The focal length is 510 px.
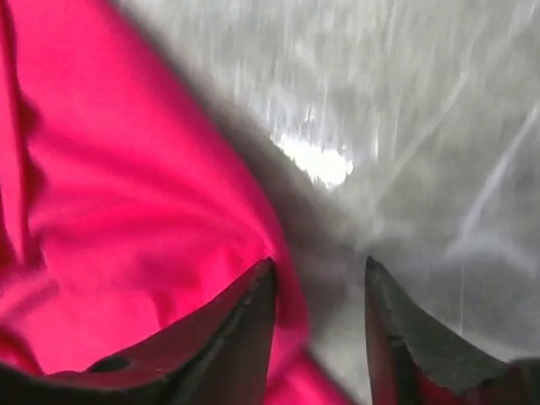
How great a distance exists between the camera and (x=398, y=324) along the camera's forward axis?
9.3 cm

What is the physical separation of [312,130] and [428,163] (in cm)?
3.3

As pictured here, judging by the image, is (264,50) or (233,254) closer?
(264,50)

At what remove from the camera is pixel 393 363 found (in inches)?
3.40

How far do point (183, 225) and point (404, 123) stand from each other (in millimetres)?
77

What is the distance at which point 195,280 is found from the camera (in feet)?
0.576

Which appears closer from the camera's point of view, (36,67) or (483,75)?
(483,75)

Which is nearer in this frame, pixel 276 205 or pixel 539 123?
pixel 539 123

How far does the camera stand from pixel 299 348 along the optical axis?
0.546 ft

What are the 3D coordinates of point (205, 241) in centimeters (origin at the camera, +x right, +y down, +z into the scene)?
(-2.0, 1.2, 16.3)

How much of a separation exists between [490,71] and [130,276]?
129 mm

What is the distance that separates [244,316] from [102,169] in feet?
0.267

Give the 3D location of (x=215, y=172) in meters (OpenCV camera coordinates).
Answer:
(-0.015, -0.009, 0.149)

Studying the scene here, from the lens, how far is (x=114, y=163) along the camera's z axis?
166mm

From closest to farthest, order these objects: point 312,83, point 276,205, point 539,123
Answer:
point 539,123, point 312,83, point 276,205

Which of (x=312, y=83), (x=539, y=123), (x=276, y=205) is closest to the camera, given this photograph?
(x=539, y=123)

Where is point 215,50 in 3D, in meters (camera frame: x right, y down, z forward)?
(-0.015, -0.042, 0.145)

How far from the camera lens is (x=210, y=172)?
14.9cm

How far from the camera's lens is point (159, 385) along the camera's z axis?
0.211ft

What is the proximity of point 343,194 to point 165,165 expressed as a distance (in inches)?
2.13

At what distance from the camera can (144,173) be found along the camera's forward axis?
162 millimetres

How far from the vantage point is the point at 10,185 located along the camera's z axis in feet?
0.616
